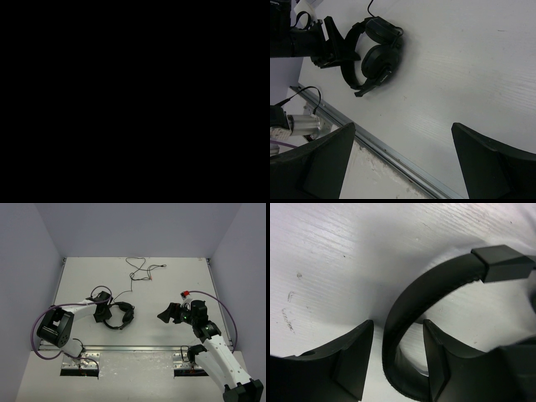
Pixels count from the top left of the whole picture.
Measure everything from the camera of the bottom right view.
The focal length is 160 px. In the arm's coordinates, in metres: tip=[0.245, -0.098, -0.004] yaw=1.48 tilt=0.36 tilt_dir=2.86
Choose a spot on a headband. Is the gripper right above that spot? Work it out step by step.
Headband: pixel (436, 285)
Going straight down, the gripper lands at: (397, 322)
Offset right in the picture ≈ 0.025 m
Offset up in the picture ≈ 0.048 m
Picture right, in the arm's axes = (cos(yaw), sin(yaw)) = (cos(1.48), sin(1.48)) = (0.091, 0.996)
Picture up, in the arm's axes = (-sin(yaw), cos(yaw)) = (-0.996, 0.091)
Move = offset right · picture right + offset up · picture up = 0.025 · (0.091, 0.996) + 0.048 · (-0.996, 0.091) = (-0.046, 0.029) m
Goal = tip + move = (0.245, -0.098) + (-0.046, 0.029) = (0.199, -0.069) m
Distance to move = √((-0.046)² + 0.029²) = 0.054 m
Lined up (within 0.02 m)? 0.054 ≥ 0.02, so no
